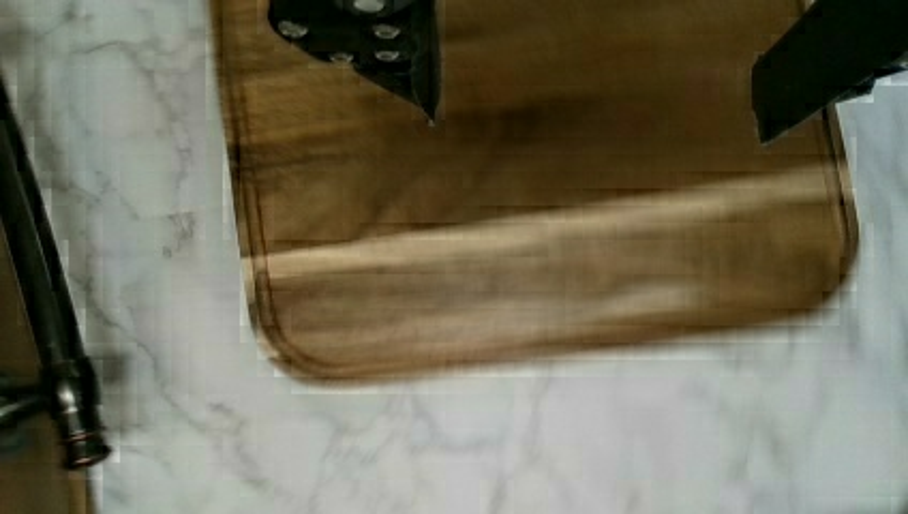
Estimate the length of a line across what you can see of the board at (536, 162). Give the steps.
True size ≈ 38.9 cm
Edges: (233, 197), (837, 129)
Size in pixels = √((837 - 233)² + (197 - 129)²) = 608 px
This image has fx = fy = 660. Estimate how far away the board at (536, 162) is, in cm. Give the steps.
Distance from the camera = focal length × true size / size in pixels = 660 × 38.9 / 608 = 42.2 cm
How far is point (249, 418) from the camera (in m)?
0.422
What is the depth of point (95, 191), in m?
0.436
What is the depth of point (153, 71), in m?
0.441
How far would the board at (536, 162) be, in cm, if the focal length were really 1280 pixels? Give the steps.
Distance from the camera = focal length × true size / size in pixels = 1280 × 38.9 / 608 = 81.9 cm
